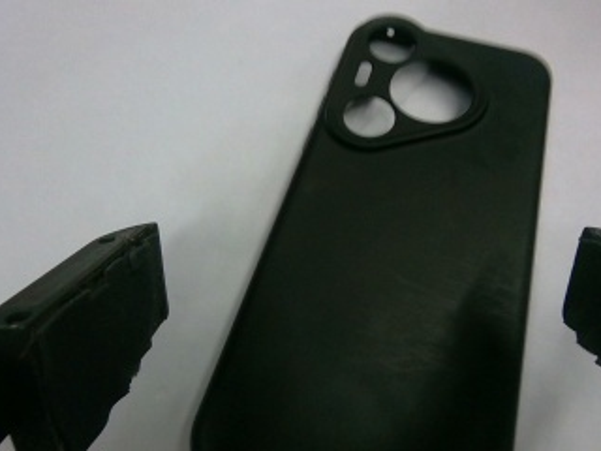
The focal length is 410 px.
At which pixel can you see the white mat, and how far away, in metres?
(119, 113), 0.154 metres

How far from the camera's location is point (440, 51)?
147 mm

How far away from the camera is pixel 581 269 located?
0.270 feet

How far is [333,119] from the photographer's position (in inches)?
5.33

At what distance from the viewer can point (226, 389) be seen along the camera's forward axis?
10.3cm

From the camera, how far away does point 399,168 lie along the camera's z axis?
12.6cm

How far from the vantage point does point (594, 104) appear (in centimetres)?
14.7

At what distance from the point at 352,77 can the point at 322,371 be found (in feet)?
0.33

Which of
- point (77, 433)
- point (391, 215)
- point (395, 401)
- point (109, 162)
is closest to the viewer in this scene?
point (77, 433)

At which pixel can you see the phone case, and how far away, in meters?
[399, 273], 0.113 meters

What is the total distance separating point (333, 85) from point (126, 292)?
3.98 inches

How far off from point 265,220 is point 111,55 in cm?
9.9

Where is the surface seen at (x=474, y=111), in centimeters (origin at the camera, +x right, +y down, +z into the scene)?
(5.9, -3.8, 13.4)

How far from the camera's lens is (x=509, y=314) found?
0.11m

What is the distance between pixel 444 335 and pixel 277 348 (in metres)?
0.04

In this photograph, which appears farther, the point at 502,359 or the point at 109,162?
the point at 109,162

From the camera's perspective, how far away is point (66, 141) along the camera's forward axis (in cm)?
14.9

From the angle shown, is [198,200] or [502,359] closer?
[502,359]

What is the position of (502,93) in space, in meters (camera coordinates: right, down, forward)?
(0.071, -0.046, 0.138)
